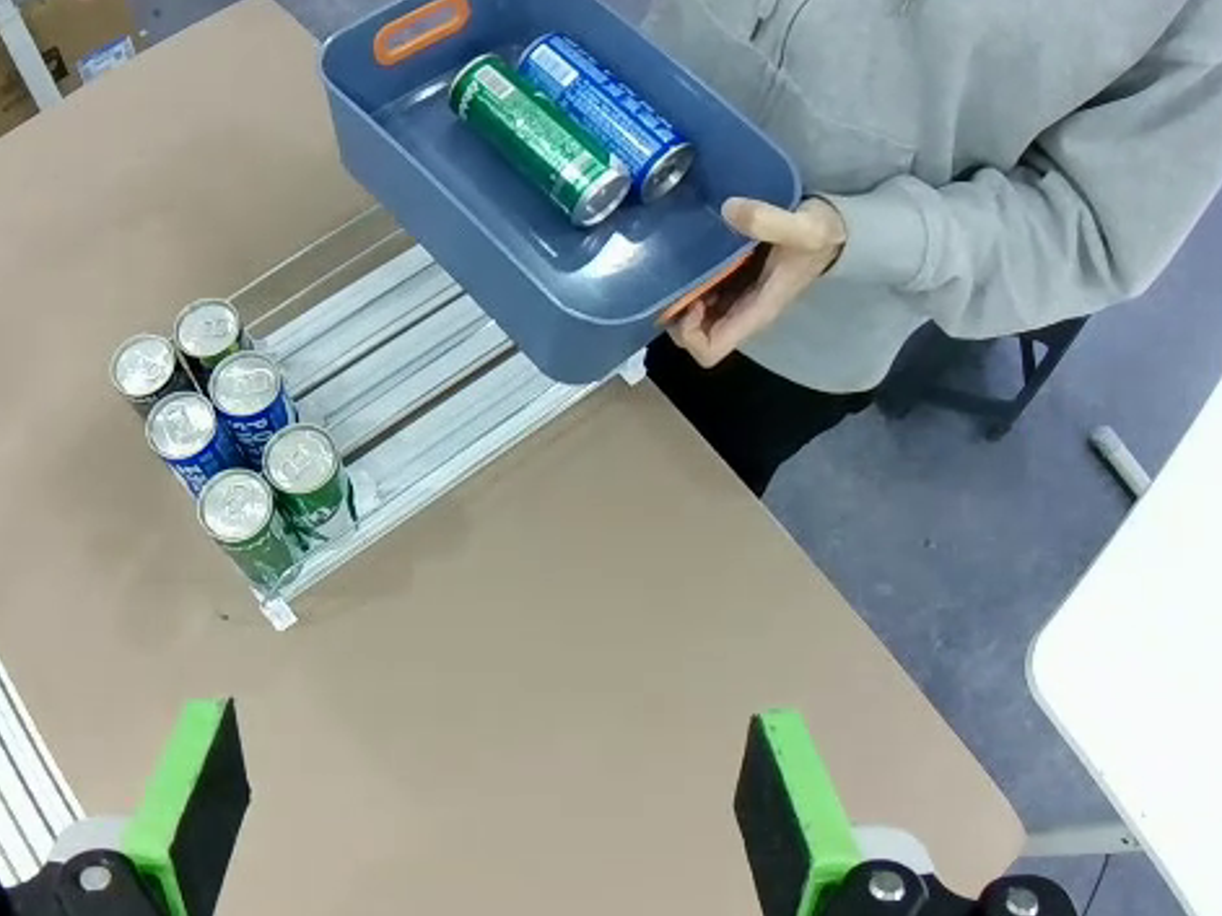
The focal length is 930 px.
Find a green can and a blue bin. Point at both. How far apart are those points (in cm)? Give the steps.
Green can: at (538, 138), depth ≈ 58.7 cm
Blue bin: at (618, 286), depth ≈ 60.4 cm
Gap across the image ≈ 11.0 cm
Depth gap = 60.4 − 58.7 = 1.7 cm
Total distance = √(gap across the image² + depth gap²) = √(11.0² + 1.7²) = 11.1 cm
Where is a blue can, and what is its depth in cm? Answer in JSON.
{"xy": [556, 66], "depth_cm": 60.2}
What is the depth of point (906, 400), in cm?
175.3
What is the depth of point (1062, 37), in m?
0.436
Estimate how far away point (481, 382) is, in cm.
79.7
